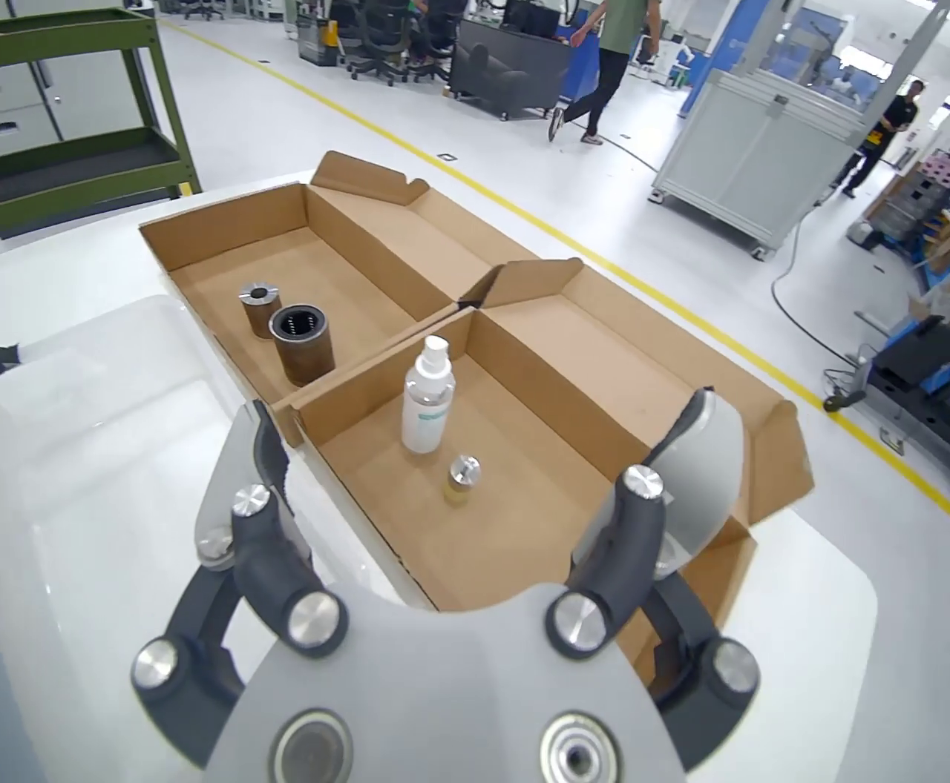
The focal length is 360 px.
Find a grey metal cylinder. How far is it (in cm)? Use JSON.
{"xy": [298, 327], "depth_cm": 34.8}
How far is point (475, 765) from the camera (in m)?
0.04
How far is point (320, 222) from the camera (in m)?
0.50
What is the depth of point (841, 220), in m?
3.05
